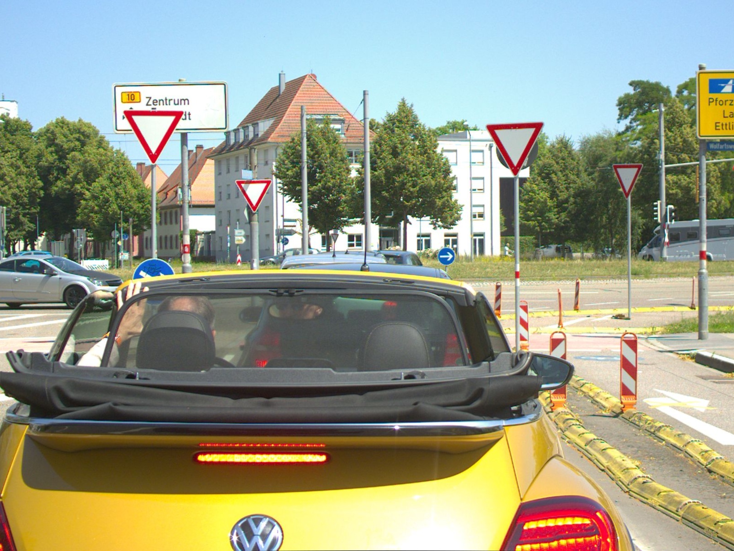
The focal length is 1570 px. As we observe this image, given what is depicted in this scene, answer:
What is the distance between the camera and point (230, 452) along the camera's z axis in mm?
3617

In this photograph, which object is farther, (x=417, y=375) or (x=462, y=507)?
(x=417, y=375)

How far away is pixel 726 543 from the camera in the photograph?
8.10 metres

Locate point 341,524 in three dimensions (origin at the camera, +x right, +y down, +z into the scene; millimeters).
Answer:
(-54, 531, 3382)

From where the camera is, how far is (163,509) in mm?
3410

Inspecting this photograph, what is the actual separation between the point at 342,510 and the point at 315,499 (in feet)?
0.23

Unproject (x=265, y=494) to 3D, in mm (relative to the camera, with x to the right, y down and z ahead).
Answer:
(-221, 475, 3441)

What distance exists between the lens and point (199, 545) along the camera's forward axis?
3.36m

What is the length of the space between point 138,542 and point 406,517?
0.58 metres

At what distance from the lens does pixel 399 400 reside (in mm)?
3762

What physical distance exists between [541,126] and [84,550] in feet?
60.6

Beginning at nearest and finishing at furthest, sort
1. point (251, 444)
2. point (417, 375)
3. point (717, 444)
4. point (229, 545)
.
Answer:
point (229, 545) → point (251, 444) → point (417, 375) → point (717, 444)

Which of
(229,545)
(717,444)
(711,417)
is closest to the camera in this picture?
(229,545)

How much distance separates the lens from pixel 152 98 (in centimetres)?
2539

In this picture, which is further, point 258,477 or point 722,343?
point 722,343

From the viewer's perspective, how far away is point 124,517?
339 cm

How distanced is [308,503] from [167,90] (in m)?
22.5

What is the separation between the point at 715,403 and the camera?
628 inches

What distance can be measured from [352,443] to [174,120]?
18.1 m

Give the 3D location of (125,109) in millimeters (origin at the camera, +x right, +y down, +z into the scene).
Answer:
(-3827, -2621, 24962)

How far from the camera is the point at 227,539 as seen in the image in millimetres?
3407

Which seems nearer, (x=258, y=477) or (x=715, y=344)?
(x=258, y=477)

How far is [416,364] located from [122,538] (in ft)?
4.81
